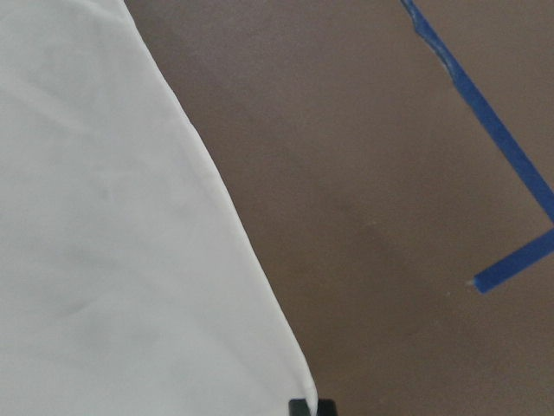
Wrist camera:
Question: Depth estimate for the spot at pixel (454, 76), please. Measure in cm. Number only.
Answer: 23.7

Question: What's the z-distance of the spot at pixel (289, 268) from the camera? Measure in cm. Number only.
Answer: 22.5

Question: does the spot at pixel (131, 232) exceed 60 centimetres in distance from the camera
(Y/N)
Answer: N

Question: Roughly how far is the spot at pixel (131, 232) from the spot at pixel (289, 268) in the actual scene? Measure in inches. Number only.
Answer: 3.7

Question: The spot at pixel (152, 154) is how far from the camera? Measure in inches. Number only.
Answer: 9.3

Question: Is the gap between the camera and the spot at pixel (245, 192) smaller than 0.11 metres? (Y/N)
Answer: N

